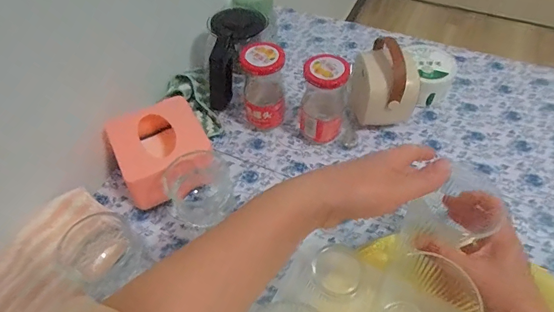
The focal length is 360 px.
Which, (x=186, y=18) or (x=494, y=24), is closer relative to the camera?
(x=186, y=18)

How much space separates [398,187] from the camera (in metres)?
0.26

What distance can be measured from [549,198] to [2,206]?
667 millimetres

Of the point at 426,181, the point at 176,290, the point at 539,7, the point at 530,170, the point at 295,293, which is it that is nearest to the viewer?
the point at 176,290

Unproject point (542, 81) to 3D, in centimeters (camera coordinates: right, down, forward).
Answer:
(45.3, -12.7, 62.5)

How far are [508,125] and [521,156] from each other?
0.202 feet

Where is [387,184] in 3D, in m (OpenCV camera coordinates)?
(0.079, 0.021, 0.263)

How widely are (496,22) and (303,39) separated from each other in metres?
1.55

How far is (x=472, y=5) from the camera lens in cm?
179.4

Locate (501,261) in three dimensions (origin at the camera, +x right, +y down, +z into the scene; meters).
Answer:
(0.185, 0.087, 0.302)

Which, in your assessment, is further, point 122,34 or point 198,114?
point 198,114

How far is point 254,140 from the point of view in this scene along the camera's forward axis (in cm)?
55.1

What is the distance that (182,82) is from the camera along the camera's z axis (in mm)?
531

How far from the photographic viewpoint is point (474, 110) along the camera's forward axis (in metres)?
0.58

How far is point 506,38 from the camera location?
1800 millimetres

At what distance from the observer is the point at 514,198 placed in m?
0.48

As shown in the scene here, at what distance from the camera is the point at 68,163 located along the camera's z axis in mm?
454

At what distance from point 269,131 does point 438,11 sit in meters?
1.65

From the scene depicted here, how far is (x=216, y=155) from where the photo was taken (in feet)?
1.72

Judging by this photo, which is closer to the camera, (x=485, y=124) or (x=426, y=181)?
(x=426, y=181)

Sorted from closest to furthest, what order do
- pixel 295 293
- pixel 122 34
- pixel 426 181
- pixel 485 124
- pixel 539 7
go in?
1. pixel 426 181
2. pixel 295 293
3. pixel 122 34
4. pixel 485 124
5. pixel 539 7

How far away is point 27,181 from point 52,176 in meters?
0.03

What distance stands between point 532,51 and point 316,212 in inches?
80.39
